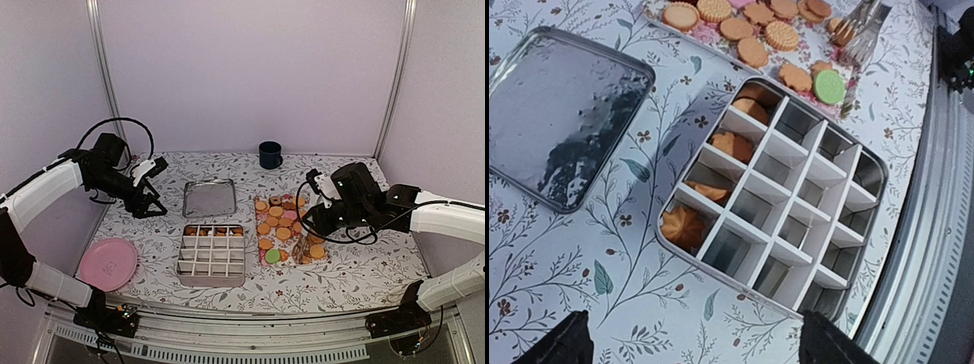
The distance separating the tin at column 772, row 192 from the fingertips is 187 millimeters.
